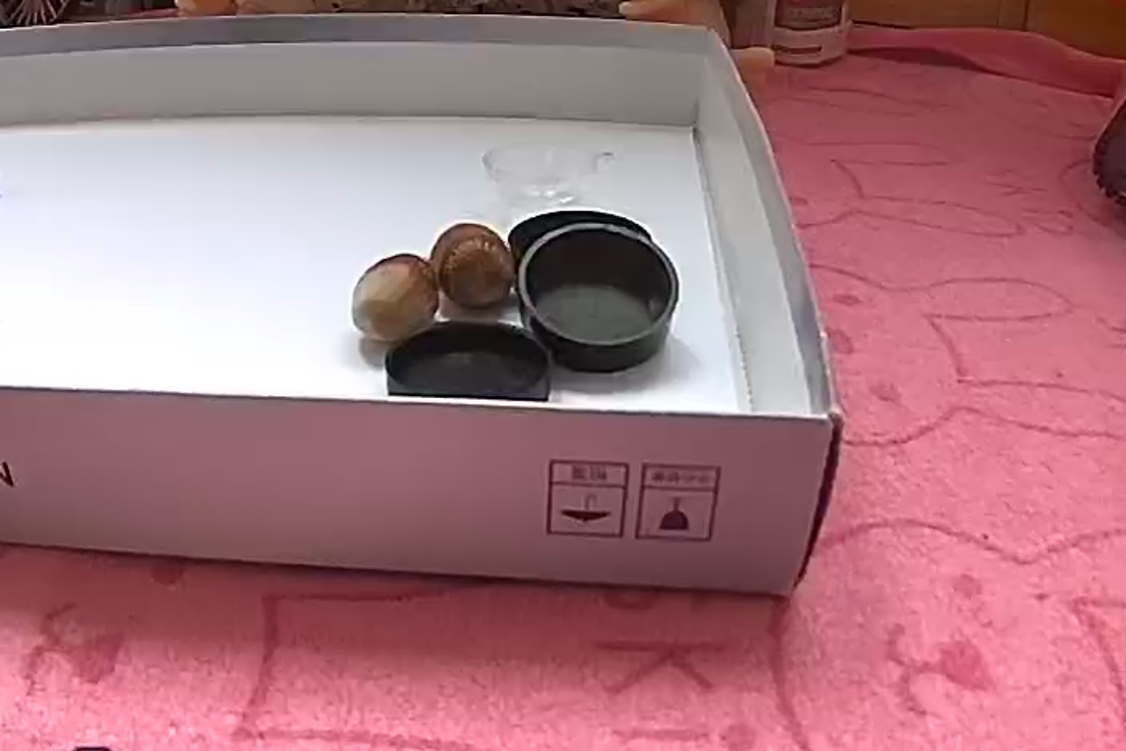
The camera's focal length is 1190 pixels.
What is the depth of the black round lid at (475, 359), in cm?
24.8
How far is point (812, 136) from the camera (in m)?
0.380
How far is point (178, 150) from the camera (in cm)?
34.8
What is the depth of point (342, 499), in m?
0.182
